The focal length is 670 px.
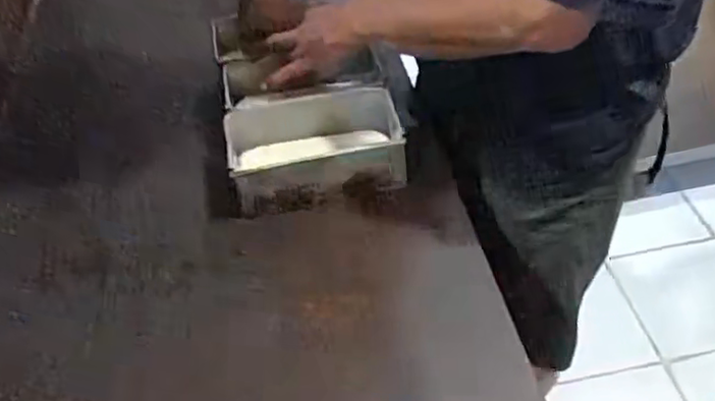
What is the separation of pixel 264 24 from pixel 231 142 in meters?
0.190

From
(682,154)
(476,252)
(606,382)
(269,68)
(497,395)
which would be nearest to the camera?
(497,395)

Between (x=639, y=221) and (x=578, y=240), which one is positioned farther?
(x=639, y=221)

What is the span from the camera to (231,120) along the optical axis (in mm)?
774

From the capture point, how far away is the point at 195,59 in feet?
2.802

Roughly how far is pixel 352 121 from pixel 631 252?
39.74 inches

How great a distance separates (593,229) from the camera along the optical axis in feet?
2.696

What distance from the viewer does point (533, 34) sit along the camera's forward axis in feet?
1.902

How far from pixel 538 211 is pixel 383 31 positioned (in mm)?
289

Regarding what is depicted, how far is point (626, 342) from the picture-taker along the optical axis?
1.473 metres

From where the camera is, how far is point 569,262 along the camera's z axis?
850mm

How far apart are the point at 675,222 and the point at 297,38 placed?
3.888 feet

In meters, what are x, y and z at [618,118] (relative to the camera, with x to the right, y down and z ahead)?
(0.284, -0.089, 0.729)

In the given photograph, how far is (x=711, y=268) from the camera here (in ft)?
5.019

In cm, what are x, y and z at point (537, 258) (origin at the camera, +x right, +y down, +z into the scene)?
(22.8, 7.3, 85.0)

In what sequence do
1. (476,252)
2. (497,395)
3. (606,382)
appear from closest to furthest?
(497,395), (476,252), (606,382)

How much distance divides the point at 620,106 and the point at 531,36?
192 mm

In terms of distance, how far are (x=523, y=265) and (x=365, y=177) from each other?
0.827ft

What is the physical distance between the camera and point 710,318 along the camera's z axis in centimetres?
148.2

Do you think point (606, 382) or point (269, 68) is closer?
point (269, 68)

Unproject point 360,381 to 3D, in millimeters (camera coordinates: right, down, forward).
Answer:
(2, 173, 640)

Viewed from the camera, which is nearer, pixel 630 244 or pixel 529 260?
pixel 529 260

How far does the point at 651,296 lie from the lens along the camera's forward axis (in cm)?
150.4
